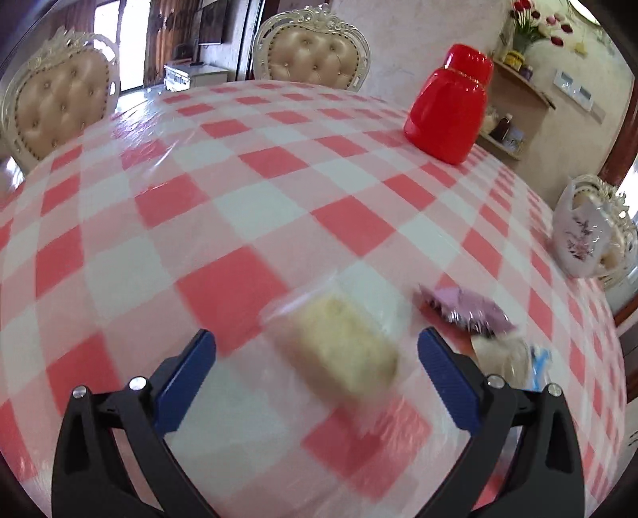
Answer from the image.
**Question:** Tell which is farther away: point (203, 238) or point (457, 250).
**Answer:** Point (457, 250)

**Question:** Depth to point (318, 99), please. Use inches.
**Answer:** 18.0 inches

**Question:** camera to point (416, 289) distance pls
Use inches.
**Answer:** 6.7 inches

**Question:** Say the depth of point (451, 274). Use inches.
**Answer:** 7.5 inches

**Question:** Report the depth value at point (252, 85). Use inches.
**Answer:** 18.2 inches

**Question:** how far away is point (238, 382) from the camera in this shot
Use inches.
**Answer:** 4.2 inches

